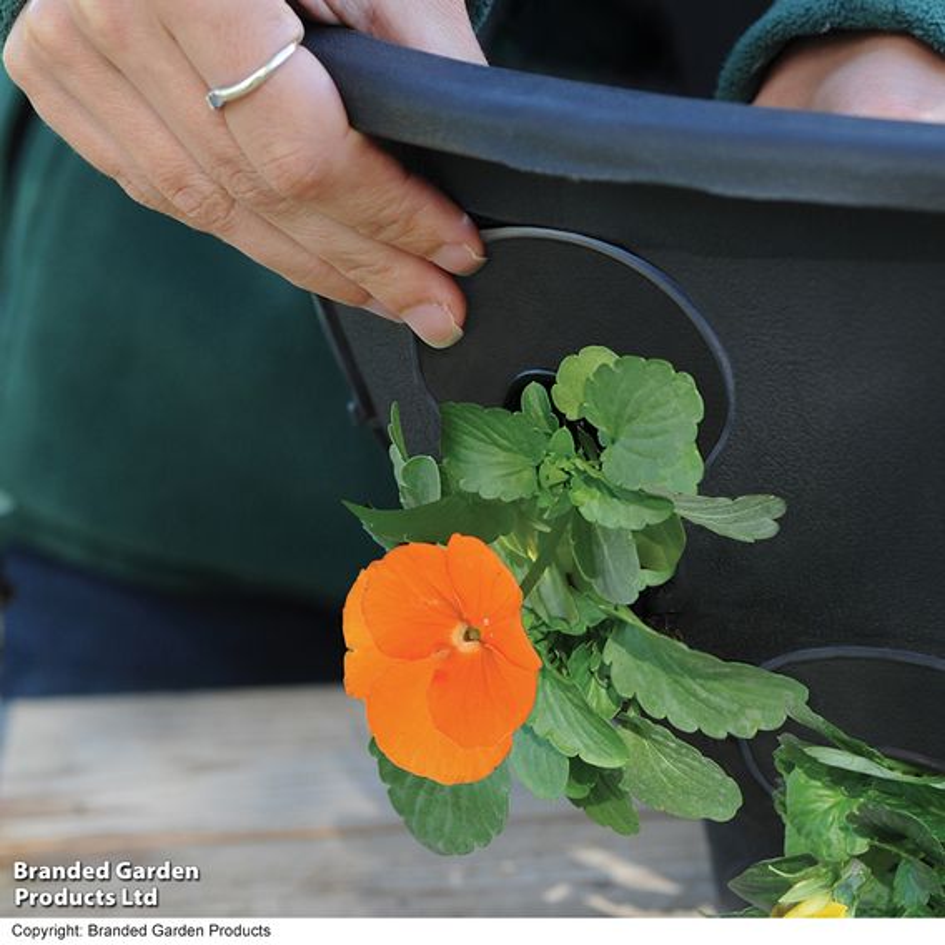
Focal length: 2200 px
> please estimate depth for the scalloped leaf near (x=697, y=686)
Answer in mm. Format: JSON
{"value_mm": 401}
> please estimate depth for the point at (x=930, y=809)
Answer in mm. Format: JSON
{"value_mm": 418}
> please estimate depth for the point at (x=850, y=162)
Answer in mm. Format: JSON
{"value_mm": 356}
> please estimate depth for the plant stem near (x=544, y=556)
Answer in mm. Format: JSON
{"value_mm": 407}
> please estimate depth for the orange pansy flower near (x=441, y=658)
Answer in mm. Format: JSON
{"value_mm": 394}
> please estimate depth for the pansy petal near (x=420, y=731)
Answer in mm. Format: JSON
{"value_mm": 394}
